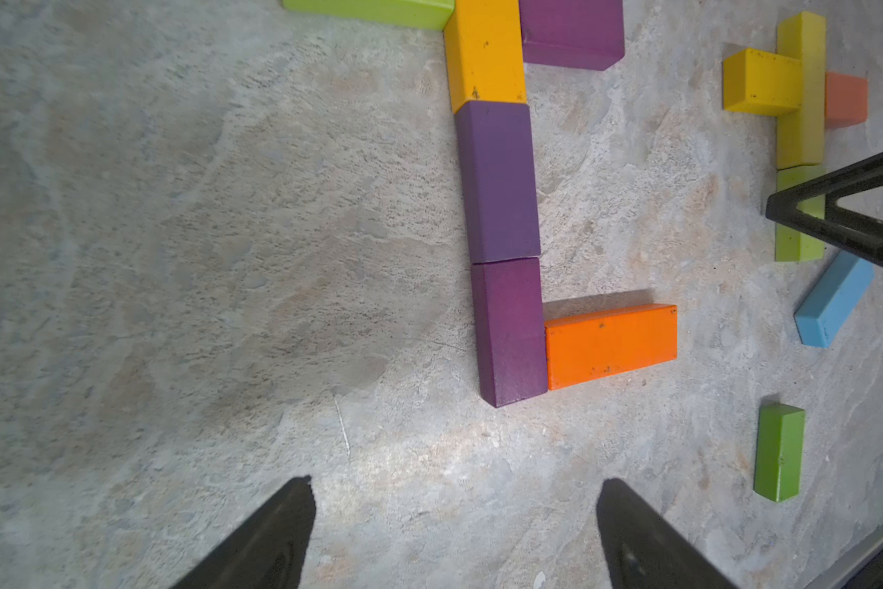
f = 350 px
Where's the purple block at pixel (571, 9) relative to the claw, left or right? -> right
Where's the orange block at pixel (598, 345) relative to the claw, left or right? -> right
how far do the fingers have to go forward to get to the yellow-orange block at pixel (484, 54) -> 9.7 centimeters
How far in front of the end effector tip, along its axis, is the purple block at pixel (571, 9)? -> 12.4 centimeters
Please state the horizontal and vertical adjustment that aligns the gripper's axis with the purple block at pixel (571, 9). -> 4.9 centimeters right, 12.2 centimeters up
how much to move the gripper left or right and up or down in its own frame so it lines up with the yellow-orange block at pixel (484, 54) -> 1.0 centimeters right, 10.4 centimeters up
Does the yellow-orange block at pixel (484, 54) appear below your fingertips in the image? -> no
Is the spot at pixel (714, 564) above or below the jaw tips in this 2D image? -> below
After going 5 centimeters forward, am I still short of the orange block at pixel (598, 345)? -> yes
